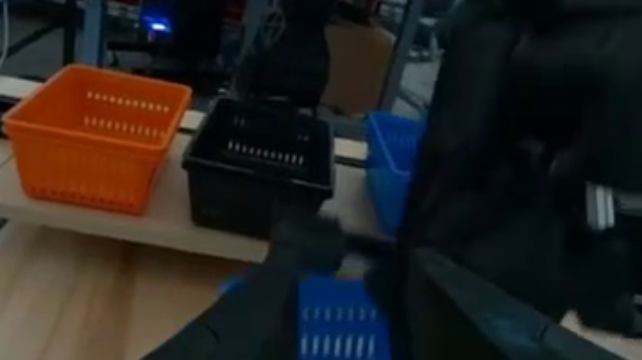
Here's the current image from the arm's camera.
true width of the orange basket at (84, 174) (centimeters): 11.2
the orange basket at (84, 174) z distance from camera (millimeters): 418
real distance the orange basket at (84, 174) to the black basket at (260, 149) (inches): 7.2
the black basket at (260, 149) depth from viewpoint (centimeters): 55.8
